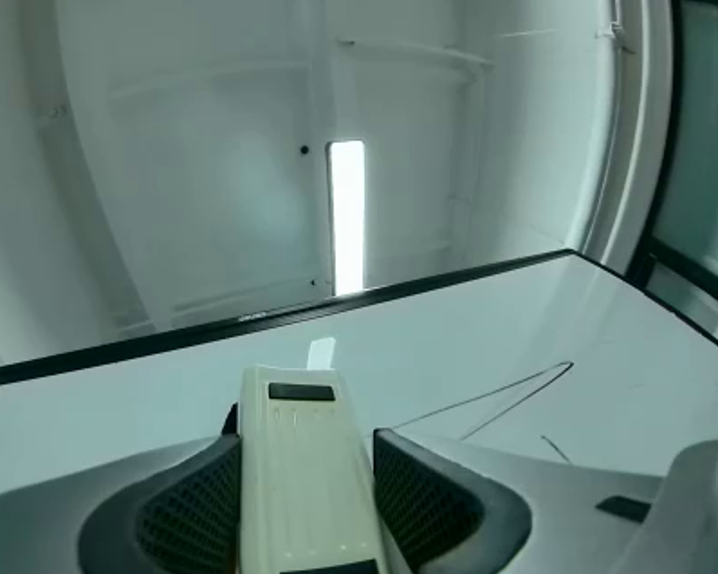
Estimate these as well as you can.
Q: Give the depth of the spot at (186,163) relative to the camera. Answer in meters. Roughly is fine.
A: 1.3 metres
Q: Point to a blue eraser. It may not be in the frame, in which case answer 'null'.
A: null
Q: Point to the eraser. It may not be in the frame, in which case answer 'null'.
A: (302,508)
